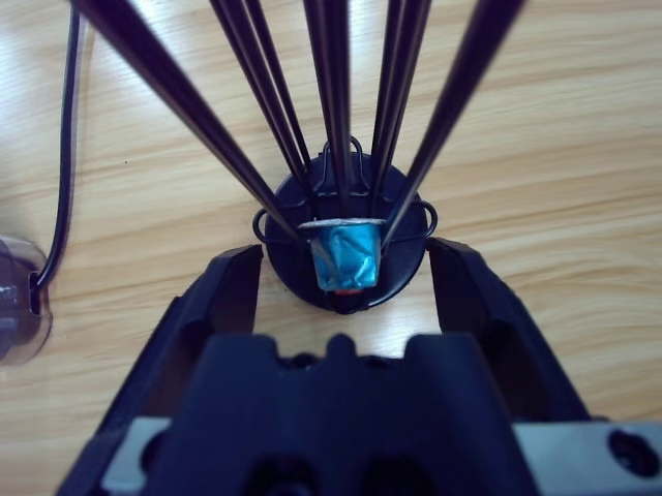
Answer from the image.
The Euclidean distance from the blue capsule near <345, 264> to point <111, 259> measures 18.6 cm.
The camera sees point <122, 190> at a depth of 22.5 cm.
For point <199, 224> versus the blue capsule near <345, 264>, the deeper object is point <199, 224>.
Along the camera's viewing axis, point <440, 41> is 23.1 cm out.
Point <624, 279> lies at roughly 20.5 cm from the camera.
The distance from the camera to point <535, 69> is 22.6 cm.
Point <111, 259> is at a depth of 21.9 cm.
